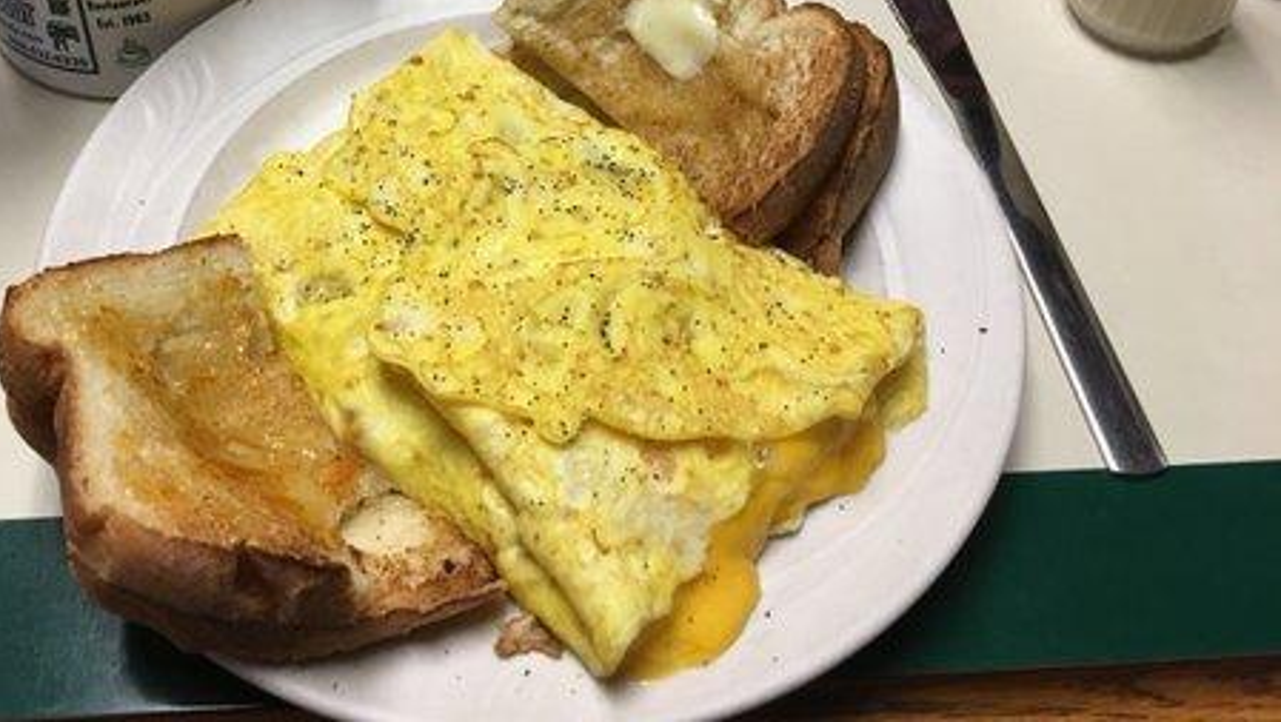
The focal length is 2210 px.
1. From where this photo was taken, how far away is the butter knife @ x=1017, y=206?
Measured from the camera, the butter knife @ x=1017, y=206 is 22.2in away.
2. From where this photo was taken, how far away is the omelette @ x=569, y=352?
Measured from the camera, the omelette @ x=569, y=352 is 18.9in away.
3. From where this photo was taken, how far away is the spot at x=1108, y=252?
Measured from the camera, the spot at x=1108, y=252 is 22.3in away.
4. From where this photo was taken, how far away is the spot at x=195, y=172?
Measured from the camera, the spot at x=195, y=172 is 21.2in away.
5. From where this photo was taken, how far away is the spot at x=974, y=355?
Measured from the camera, the spot at x=974, y=355 is 19.9in away.
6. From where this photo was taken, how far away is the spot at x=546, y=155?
Measured from the camera, the spot at x=546, y=155 is 20.6in away.
